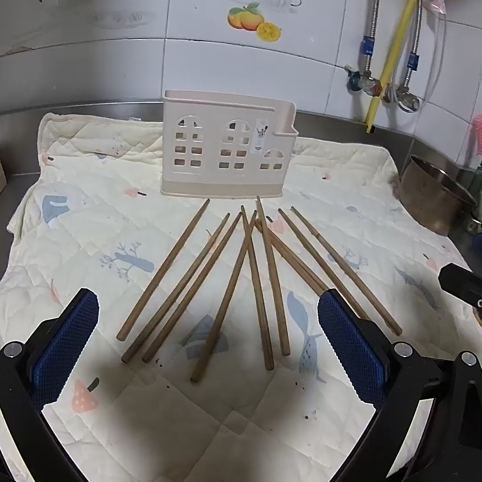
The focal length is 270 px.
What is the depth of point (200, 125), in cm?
33.7
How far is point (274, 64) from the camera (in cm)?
43.0
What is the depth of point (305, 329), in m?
0.232
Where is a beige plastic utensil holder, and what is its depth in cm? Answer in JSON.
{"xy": [228, 145], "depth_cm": 35.7}
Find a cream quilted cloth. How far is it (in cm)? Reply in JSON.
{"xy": [161, 415], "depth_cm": 15.8}
